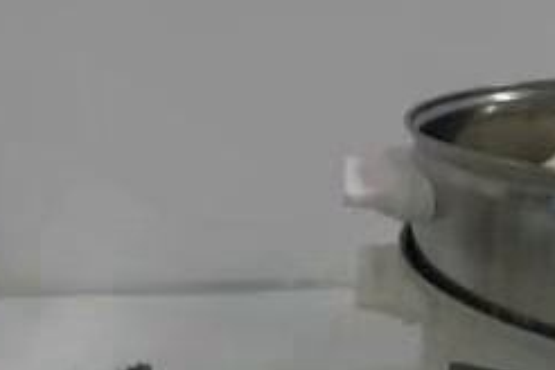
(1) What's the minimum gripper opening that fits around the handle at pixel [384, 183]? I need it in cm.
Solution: 4.5 centimetres.
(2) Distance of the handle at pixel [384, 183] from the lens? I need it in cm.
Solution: 38.4 centimetres.
